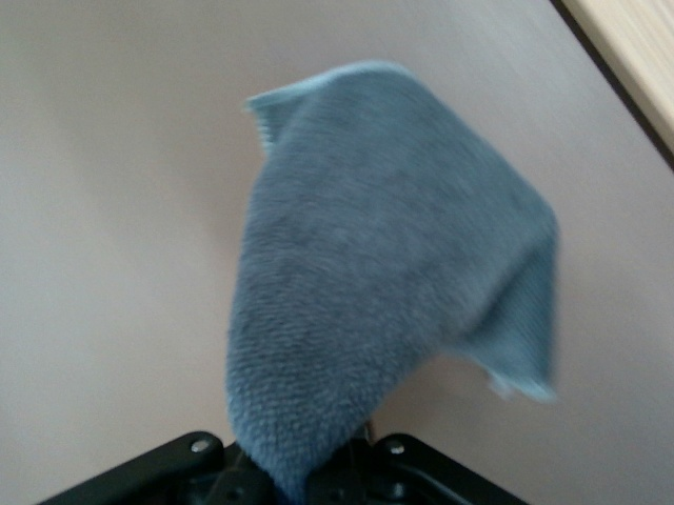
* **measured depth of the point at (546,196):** 6.5 inches
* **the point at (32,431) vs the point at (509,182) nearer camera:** the point at (509,182)
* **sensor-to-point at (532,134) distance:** 6.5 inches
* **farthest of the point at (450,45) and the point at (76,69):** the point at (76,69)
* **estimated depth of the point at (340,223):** 5.4 inches
